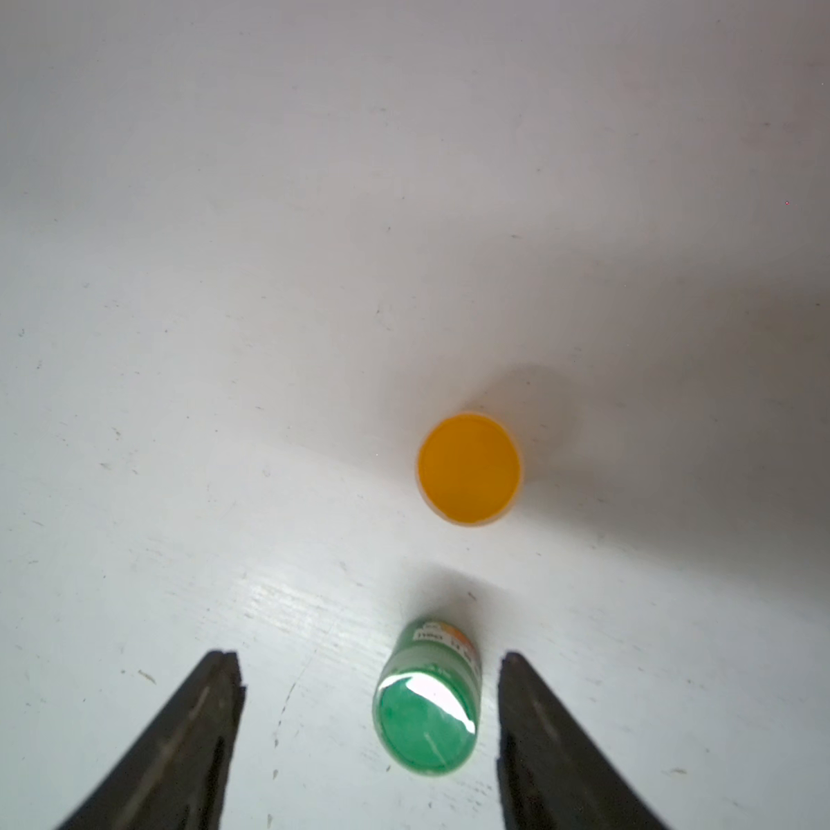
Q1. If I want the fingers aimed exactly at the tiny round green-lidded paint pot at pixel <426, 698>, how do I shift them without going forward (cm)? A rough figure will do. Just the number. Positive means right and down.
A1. [2, 5]

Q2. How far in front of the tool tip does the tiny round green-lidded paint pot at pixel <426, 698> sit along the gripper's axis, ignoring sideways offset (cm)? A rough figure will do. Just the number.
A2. 3

